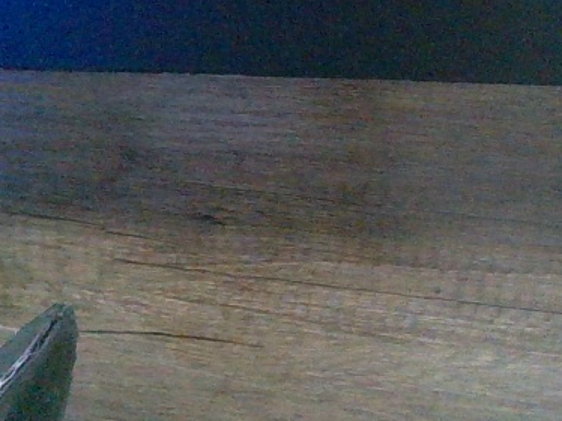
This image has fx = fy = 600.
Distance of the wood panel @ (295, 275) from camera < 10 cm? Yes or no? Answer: no
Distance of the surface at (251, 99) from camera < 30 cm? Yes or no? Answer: yes
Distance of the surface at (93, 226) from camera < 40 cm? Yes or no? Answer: yes
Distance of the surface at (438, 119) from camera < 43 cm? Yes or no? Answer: yes
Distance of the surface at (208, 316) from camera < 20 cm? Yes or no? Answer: no
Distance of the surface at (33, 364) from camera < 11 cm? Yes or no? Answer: yes
